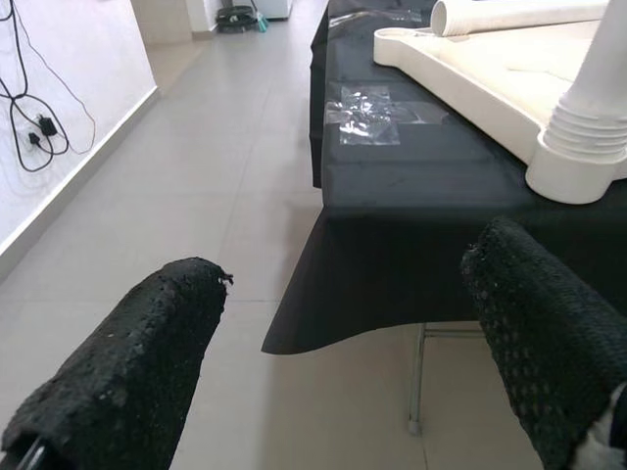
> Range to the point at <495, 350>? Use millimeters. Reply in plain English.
In this image, the depth of the point at <495, 350> is roughly 85 millimeters.
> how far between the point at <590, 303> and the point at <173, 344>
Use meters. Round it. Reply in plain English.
The Euclidean distance from the point at <590, 303> to the point at <173, 344> measures 0.07 meters.
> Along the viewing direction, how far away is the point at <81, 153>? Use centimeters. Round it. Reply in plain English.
The distance from the camera to the point at <81, 153> is 165 centimeters.
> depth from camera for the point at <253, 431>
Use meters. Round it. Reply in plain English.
From the lens, the point at <253, 431> is about 0.87 meters away.
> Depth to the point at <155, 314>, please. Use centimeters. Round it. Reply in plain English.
The depth of the point at <155, 314> is 7 centimeters.
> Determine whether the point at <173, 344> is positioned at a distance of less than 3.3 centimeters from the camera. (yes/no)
No
